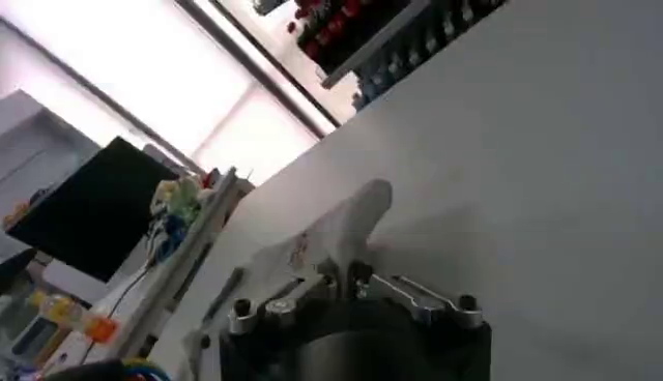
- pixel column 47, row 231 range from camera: 1160 millimeters.
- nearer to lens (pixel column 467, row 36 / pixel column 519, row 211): Pixel column 519, row 211.
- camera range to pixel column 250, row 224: 619 millimeters.
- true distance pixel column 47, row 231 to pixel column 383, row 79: 1301 millimeters.
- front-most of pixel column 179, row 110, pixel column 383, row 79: Pixel column 383, row 79.
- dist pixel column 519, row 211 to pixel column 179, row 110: 2806 millimeters.
